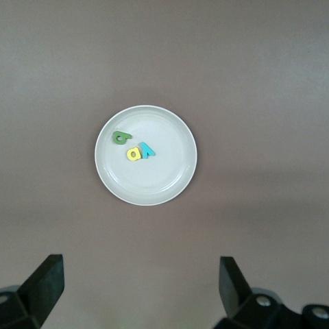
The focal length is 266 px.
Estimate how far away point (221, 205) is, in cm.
56.2
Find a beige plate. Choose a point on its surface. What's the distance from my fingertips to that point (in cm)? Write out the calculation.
Where the fingertips would meet: pixel (143, 262), depth ~ 16.4 cm
Beige plate: pixel (153, 181), depth ~ 54.5 cm
Forward = object depth - fingertip depth = 54.5 - 16.4 = 38.1 cm
Right of the fingertips ~ -0.5 cm
Down from the fingertips ~ -2.8 cm
Distance = sqrt(forward**2 + right**2 + down**2) = sqrt(38.1**2 + (-0.5)**2 + (-2.8)**2) = 38.2 cm
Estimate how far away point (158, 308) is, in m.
0.611
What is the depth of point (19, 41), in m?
0.492
